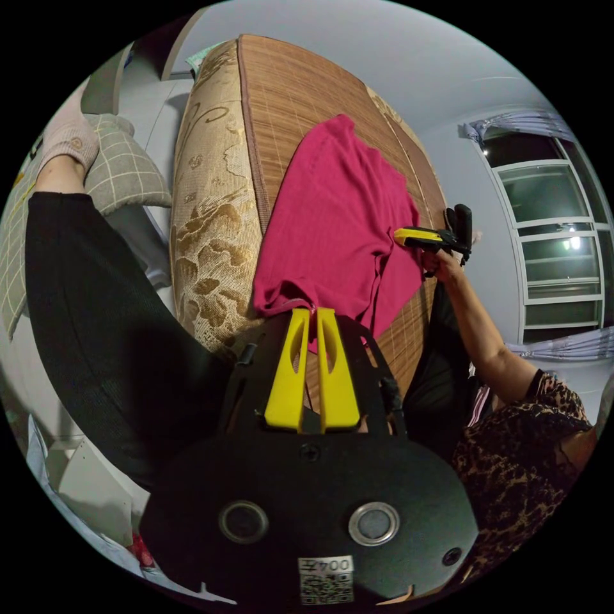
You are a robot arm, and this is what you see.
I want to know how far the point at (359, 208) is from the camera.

19.2 inches

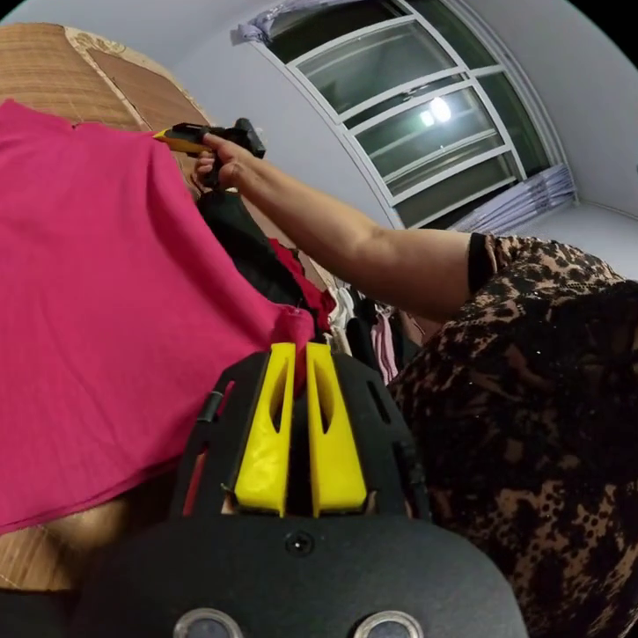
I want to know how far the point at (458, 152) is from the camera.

112.1 inches

